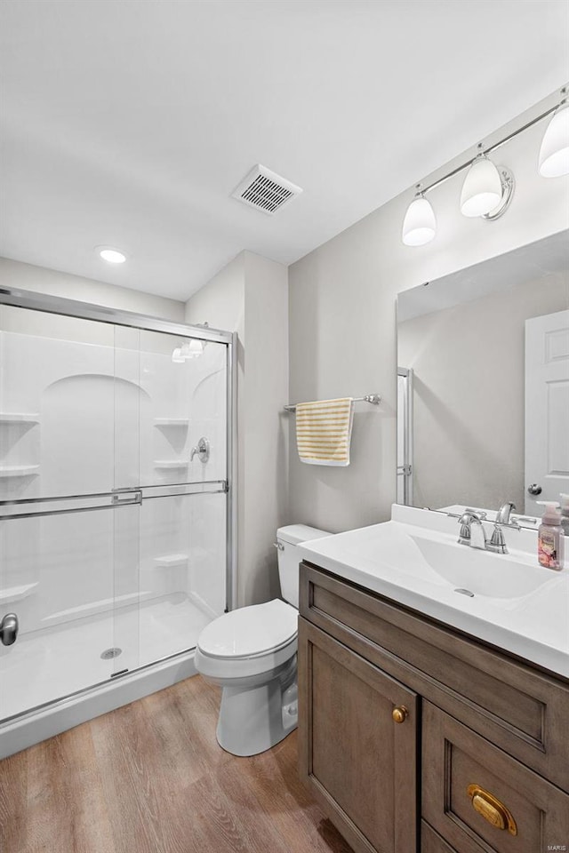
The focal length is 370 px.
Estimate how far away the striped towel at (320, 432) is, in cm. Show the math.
Edge pixels: (324, 400), (324, 466)
Real size ≈ 33.0 cm
Apparent size = 466 − 400 = 66 px
Distance from the camera = focal length × real size / apparent size = 370 × 33.0 / 66 = 185.0 cm
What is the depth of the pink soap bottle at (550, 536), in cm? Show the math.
Edge pixels: (550, 502), (550, 569)
Real size ≈ 18.3 cm
Apparent size = 569 − 502 = 67 px
Distance from the camera = focal length × real size / apparent size = 370 × 18.3 / 67 = 101.1 cm
